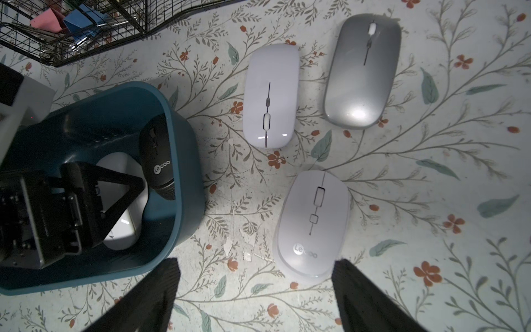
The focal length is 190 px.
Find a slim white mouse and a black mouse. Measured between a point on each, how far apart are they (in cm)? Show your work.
Slim white mouse: at (308, 238), depth ≈ 16.1 cm
Black mouse: at (153, 140), depth ≈ 20.3 cm
Gap in the image plane ≈ 17.8 cm
Depth gap = 20.3 − 16.1 = 4.2 cm
Distance = √(gap in the image plane² + depth gap²) = √(17.8² + 4.2²) = 18.3 cm
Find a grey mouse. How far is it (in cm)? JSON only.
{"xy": [367, 49], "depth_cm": 17.5}
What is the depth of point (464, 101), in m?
0.173
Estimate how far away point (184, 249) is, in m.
0.218
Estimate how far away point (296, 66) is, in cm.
19.5
